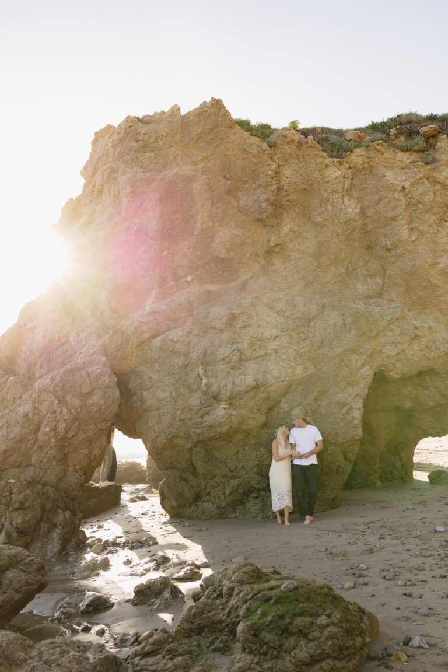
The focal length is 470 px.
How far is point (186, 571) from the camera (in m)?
5.129
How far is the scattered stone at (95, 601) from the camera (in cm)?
458.4
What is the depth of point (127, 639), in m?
3.781
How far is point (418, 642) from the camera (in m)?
3.053
